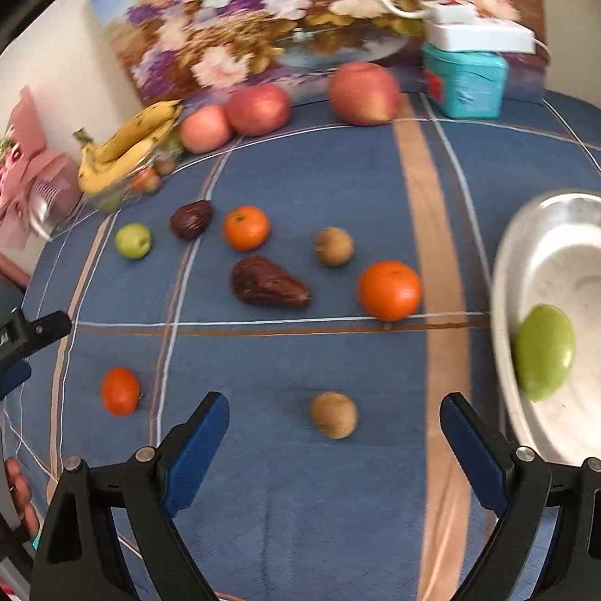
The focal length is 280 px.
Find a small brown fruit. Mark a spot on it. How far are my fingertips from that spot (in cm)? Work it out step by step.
Where the fingertips would meet: pixel (334, 395), depth: about 12.9 cm
Small brown fruit: pixel (332, 409), depth: about 14.3 cm
Ahead = object depth - fingertip depth = 14.3 - 12.9 = 1.4 cm
Right of the fingertips: about -0.1 cm
Down from the fingertips: about 1.2 cm
Straight-line distance = sqrt(ahead^2 + right^2 + down^2) = sqrt(1.4^2 + (-0.1)^2 + 1.2^2) = 1.8 cm
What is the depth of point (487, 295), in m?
0.162
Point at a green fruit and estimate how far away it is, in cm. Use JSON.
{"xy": [545, 336], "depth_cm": 11.8}
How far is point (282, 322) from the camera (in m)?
0.187
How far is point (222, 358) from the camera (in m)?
0.188
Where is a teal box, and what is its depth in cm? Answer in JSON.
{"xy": [476, 99], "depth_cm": 20.5}
